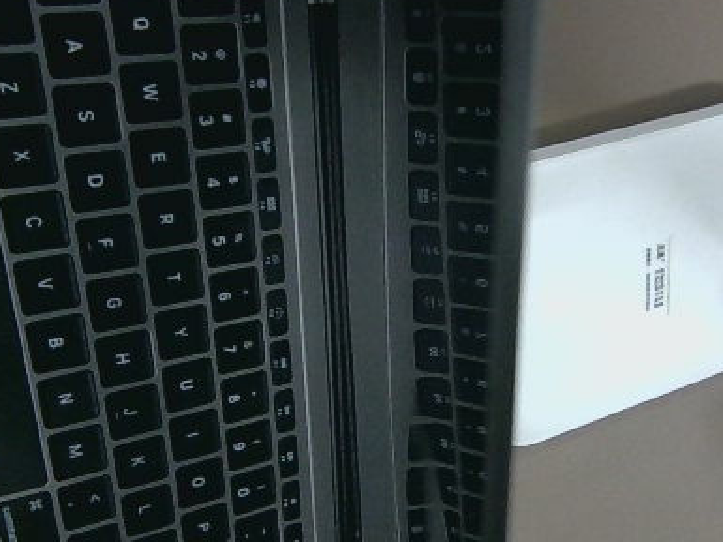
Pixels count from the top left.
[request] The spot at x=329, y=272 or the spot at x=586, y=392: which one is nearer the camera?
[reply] the spot at x=329, y=272
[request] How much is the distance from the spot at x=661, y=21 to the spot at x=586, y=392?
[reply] approx. 6.0 in
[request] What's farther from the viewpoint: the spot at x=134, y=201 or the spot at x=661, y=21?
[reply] the spot at x=661, y=21
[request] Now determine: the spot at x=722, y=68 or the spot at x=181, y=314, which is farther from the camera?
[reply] the spot at x=722, y=68
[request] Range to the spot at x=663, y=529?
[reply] approx. 17.4 in
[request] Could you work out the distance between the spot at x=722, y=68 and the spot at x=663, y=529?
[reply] approx. 9.2 in
